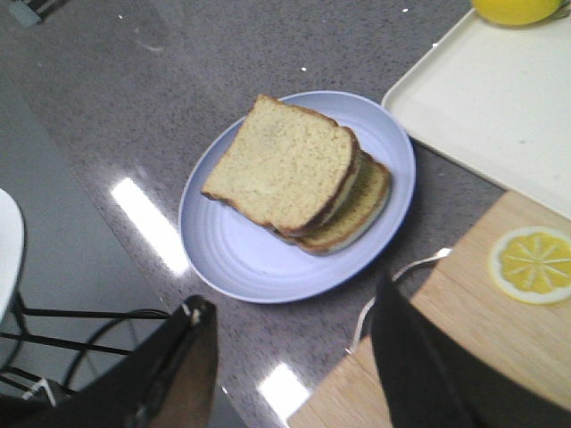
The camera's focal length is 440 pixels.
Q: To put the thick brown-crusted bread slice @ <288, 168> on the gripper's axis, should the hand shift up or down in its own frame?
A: down
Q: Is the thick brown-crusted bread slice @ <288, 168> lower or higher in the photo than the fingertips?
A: higher
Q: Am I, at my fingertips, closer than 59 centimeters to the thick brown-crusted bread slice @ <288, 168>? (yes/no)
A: yes
